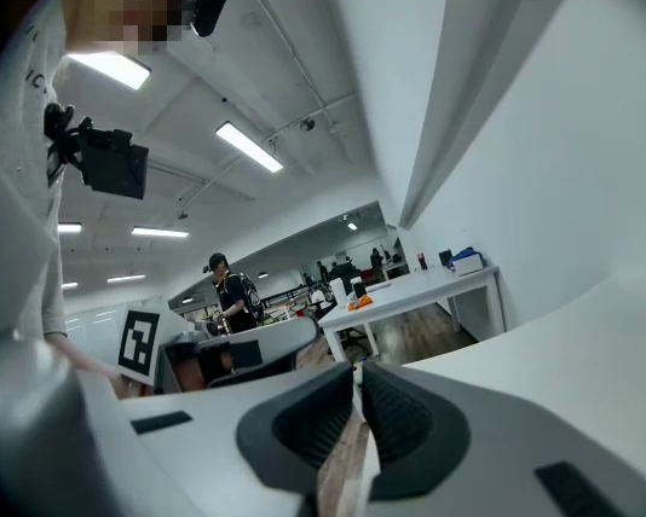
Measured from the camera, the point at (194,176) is 3.04 m away.
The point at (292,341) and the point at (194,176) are 4.11 m apart.
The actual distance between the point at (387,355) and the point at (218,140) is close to 3.83 m.
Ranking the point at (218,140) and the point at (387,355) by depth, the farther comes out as the point at (218,140).
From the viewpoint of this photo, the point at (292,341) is 0.15 m away.
